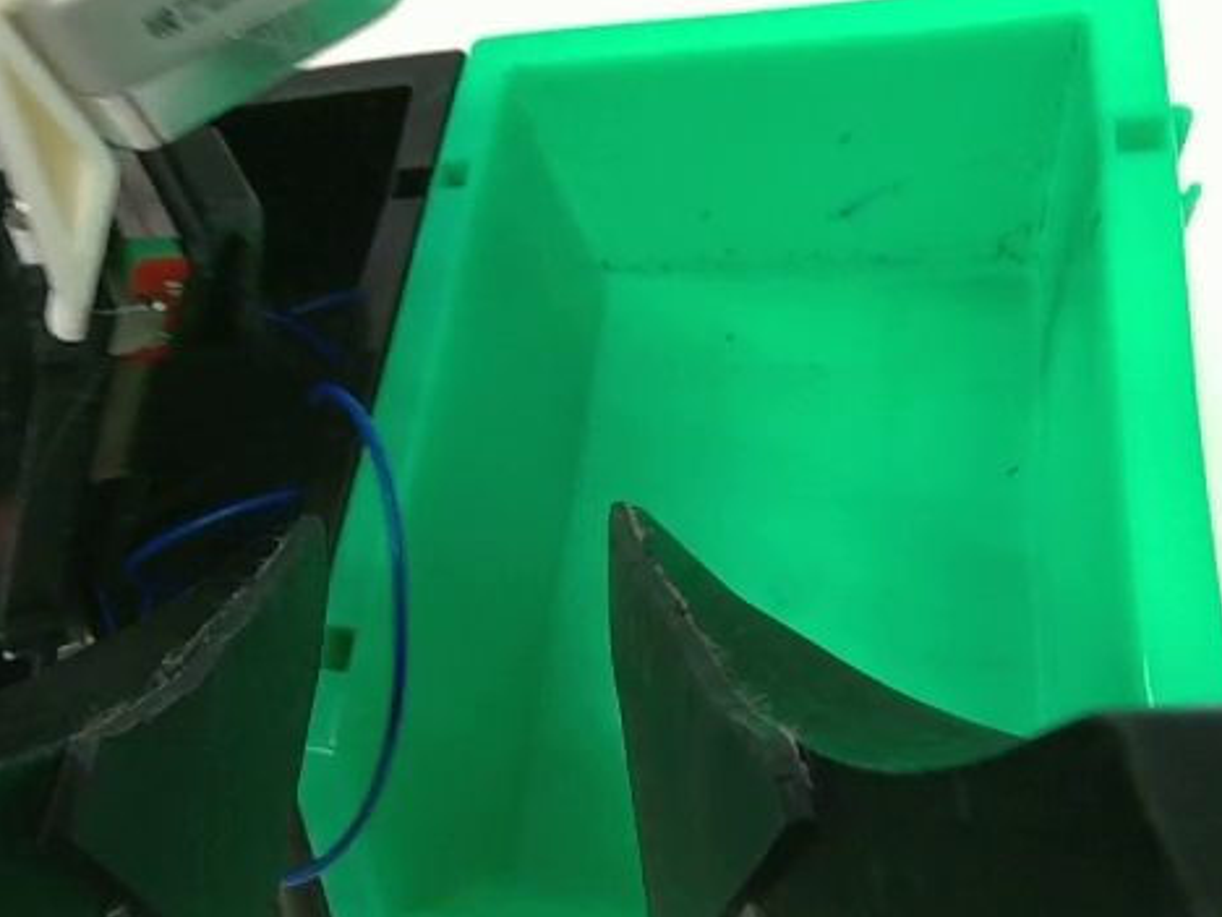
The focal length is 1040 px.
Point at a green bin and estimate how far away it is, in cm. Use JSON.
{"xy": [818, 283], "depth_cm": 24.0}
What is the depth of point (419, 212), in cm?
19.2
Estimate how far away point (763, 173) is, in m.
0.221
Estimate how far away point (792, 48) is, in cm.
18.8
